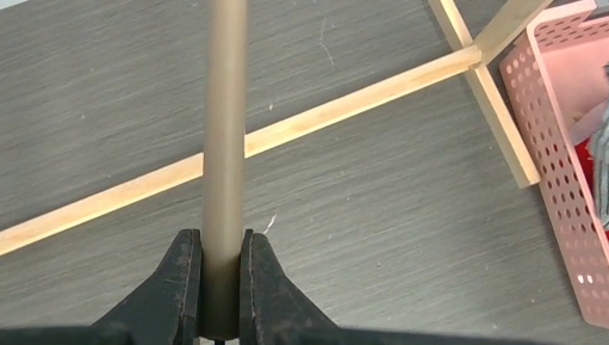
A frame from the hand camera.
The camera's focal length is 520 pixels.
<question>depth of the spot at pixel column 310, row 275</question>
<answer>Approximately 519 mm.</answer>
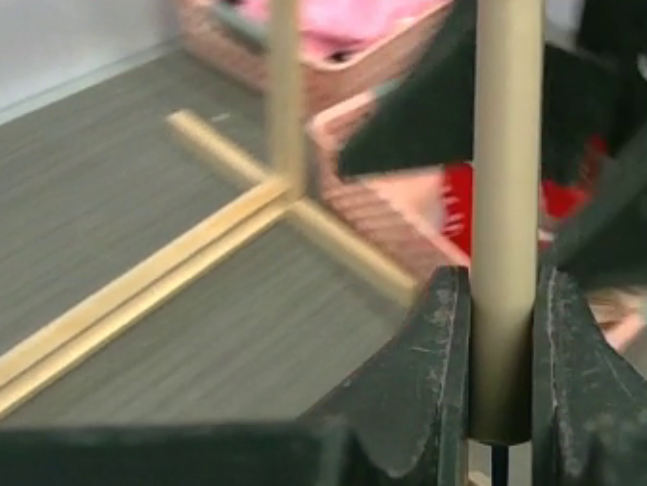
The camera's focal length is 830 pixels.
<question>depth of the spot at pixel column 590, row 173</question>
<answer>Approximately 289 mm.</answer>
